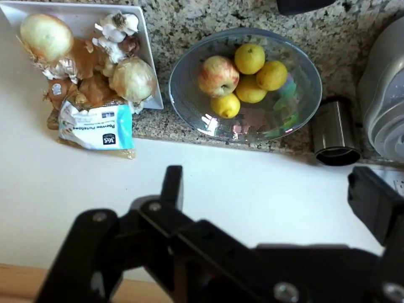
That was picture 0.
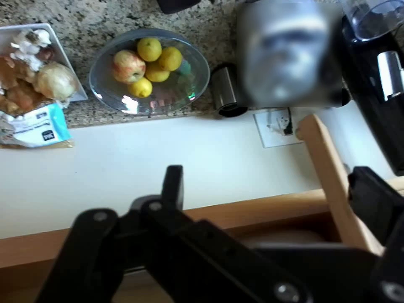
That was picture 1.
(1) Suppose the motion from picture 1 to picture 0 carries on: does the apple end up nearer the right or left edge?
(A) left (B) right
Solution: (B) right
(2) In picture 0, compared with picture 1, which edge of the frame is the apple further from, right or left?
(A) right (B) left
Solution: (B) left
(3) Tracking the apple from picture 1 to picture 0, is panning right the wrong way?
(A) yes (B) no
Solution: (B) no
